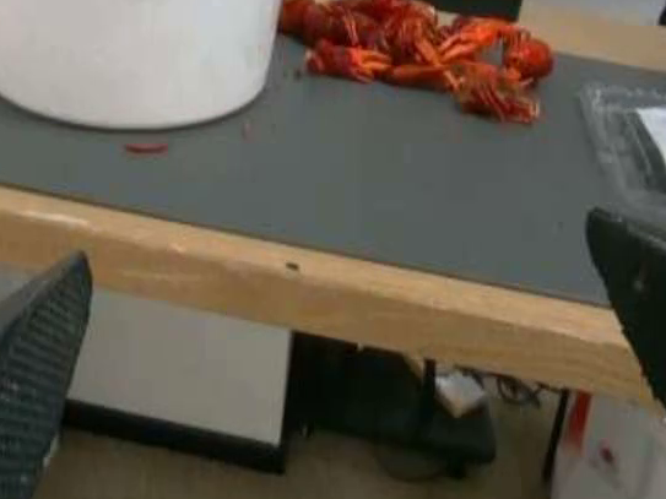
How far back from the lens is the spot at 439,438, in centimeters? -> Depth: 126.1 cm.
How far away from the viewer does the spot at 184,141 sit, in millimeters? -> 328 mm from the camera.
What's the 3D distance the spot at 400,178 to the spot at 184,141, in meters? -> approx 0.122 m
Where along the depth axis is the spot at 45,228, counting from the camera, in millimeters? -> Approximately 251 mm.
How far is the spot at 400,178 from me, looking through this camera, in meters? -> It's 0.337 m away.
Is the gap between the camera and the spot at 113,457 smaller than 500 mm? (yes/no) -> No.
